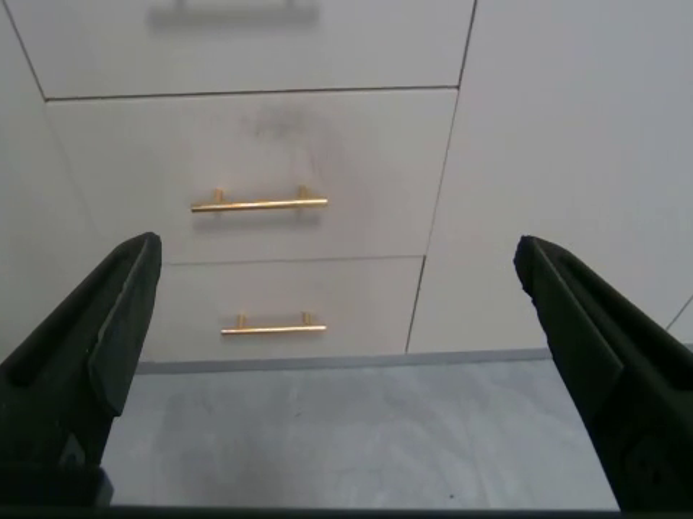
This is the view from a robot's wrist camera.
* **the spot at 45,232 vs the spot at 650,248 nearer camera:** spot at 45,232
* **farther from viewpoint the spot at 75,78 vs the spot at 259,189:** spot at 259,189
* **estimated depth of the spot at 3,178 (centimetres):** 49.9
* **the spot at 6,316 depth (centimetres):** 66.6
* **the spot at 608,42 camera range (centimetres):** 49.3
